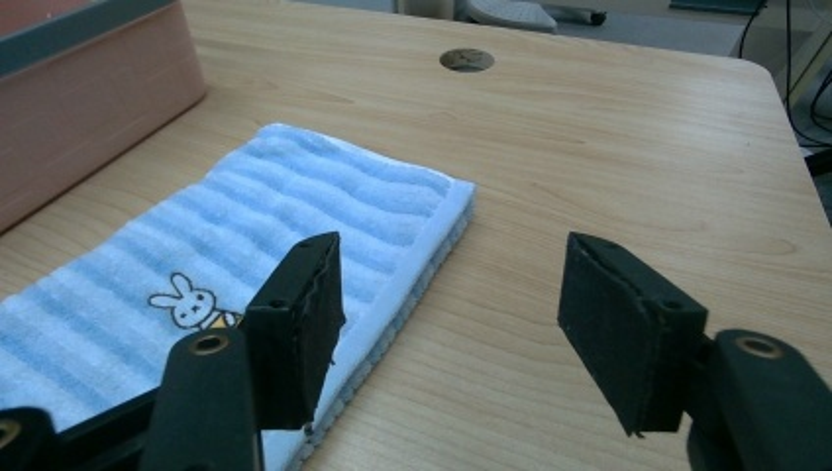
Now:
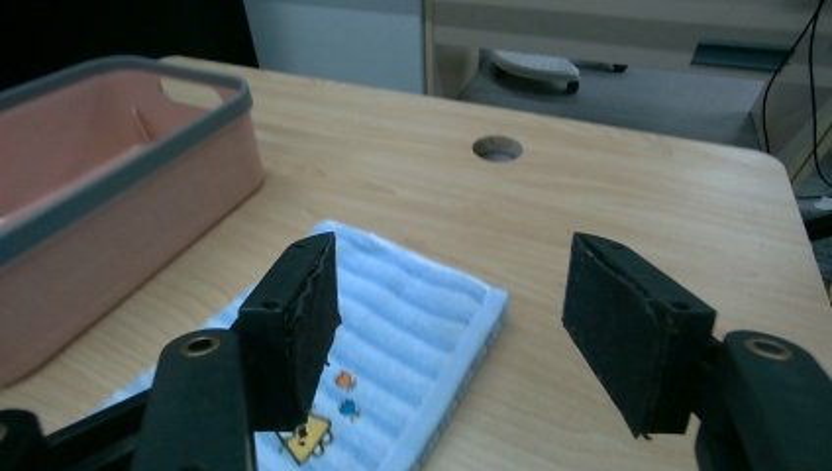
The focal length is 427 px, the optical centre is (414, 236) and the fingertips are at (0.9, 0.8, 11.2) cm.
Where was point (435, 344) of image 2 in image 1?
[392, 239]
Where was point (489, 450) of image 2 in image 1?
[453, 347]
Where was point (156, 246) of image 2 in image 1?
[70, 151]
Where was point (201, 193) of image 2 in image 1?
[125, 93]
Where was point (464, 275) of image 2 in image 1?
[425, 169]
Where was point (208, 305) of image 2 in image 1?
[133, 214]
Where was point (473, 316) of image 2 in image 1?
[435, 208]
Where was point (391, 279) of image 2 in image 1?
[344, 178]
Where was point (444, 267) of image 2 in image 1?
[403, 163]
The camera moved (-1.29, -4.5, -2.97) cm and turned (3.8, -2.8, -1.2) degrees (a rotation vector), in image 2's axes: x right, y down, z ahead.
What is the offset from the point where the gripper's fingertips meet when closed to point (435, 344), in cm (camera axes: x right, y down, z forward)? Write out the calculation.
Match in image 1: (392, 239)
Lens distortion: small
Corrected for the turn = (392, 239) rotated by (-3.8, 2.8, 1.2) degrees = (413, 267)
Disparity in y = 267 − 344 = -77 px
Pixels from centre = 267 − 236 = 31 px
Depth = (focal length × move down − pixels from centre × move ahead) ÷ disparity = (427 × (-4.5) − 31 × (-2.97)) ÷ (-77) = (-1921.5 − (-92.07)) ÷ (-77) = -1829.43 ÷ (-77) = 23.8 cm
Right of the camera = (x − centre x) × depth ÷ focal length = (435 − 414) × 23.8 ÷ 427 = 1.2 cm
Down from the camera = (y − centre y) × depth ÷ focal length = (344 − 236) × 23.8 ÷ 427 = 6.0 cm
From the fingertips = (right, down, depth) − fingertips = (1.2, 6.0, 23.8) − (0.9, 0.8, 11.2) = (0.3, 5.2, 12.6) cm
Would the fingertips close on that exact spot? no
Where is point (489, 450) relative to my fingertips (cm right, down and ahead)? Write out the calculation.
Match in image 1: (453, 347)
Lens distortion: small
Corrected for the turn = (453, 347) rotated by (-3.8, 2.8, 1.2) degrees = (472, 380)
Disparity in y = 380 − 450 = -70 px
Pixels from centre = 380 − 236 = 144 px
Depth = (focal length × move down − pixels from centre × move ahead) ÷ disparity = (427 × (-4.5) − 144 × (-2.97)) ÷ (-70) = (-1921.5 − (-427.68)) ÷ (-70) = -1493.82 ÷ (-70) = 21.3 cm
Right of the camera = (x − centre x) × depth ÷ focal length = (489 − 414) × 21.3 ÷ 427 = 3.7 cm
Down from the camera = (y − centre y) × depth ÷ focal length = (450 − 236) × 21.3 ÷ 427 = 10.7 cm
From the fingertips = (right, down, depth) − fingertips = (3.7, 10.7, 21.3) − (0.9, 0.8, 11.2) = (2.8, 9.9, 10.1) cm
Would the fingertips close on that exact spot? no
